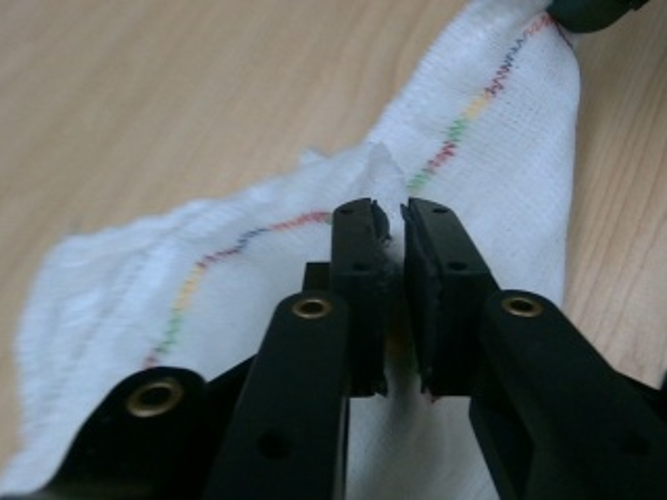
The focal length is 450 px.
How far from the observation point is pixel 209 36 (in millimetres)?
215

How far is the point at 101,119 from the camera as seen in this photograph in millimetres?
204

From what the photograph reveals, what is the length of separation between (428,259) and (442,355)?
0.062 ft

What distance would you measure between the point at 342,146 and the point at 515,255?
0.269 ft

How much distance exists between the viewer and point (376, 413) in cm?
9.6

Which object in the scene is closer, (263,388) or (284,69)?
(263,388)

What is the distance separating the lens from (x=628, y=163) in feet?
0.503

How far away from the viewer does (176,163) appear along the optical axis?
0.187m

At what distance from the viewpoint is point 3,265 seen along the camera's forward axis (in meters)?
0.181

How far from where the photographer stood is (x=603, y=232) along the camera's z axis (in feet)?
0.476

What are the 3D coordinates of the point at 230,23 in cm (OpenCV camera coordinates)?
(-4.9, -10.8, 21.6)

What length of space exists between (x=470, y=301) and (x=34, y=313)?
160 mm

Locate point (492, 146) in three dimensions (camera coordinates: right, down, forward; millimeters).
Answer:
(49, -32, 137)

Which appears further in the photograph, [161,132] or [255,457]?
[161,132]

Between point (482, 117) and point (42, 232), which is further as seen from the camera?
point (42, 232)

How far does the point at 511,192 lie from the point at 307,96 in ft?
0.324

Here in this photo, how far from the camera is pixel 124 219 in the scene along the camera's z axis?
18.0 cm
